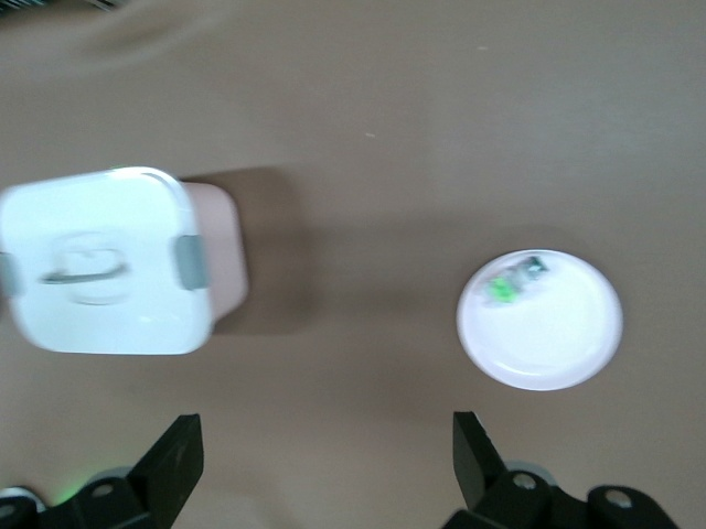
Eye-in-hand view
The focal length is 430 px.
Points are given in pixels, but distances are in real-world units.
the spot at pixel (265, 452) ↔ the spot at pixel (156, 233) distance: 430 millimeters
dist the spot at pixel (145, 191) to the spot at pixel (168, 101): 224 millimeters
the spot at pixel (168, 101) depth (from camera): 653 millimeters
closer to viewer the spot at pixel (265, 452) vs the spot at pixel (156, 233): the spot at pixel (156, 233)
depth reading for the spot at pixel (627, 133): 476 millimeters
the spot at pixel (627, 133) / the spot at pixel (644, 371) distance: 287 millimeters
